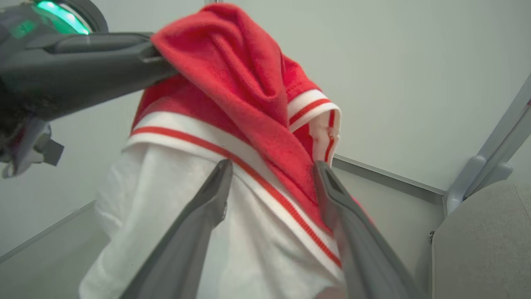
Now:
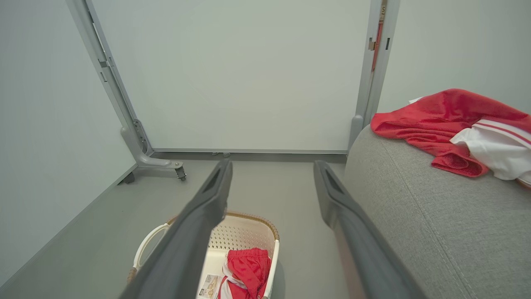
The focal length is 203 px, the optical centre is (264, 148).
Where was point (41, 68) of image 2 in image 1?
[160, 20]
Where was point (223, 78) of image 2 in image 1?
[324, 67]
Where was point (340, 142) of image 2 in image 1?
[442, 179]
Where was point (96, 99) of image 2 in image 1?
hidden
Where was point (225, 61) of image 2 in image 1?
[333, 48]
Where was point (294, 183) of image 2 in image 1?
[364, 205]
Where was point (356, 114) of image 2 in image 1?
[478, 154]
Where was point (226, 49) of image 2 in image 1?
[339, 35]
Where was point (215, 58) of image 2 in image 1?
[323, 43]
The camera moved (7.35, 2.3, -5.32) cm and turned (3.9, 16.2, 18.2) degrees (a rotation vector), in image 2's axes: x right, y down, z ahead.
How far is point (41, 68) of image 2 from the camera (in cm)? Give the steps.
Match in image 1: (160, 20)
Lens distortion: too large to triangulate
Estimated depth ≈ 53.2 cm
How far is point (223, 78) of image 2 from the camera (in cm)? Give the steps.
Match in image 1: (324, 67)
Lens distortion: small
With the camera's turn undone = (324, 67) rotated by (-3.9, -16.2, -18.2) degrees = (241, 79)
Parallax in x = 241 − 223 = 18 px
Pixels from centre = 241 − 264 = -23 px
Depth = (focal length × move right − pixels from centre × move ahead) ÷ parallax = (203 × 7.35 − (-23) × (-5.32)) ÷ 18 = (1492.05 − 122.36) ÷ 18 = 1369.69 ÷ 18 = 76.1 cm
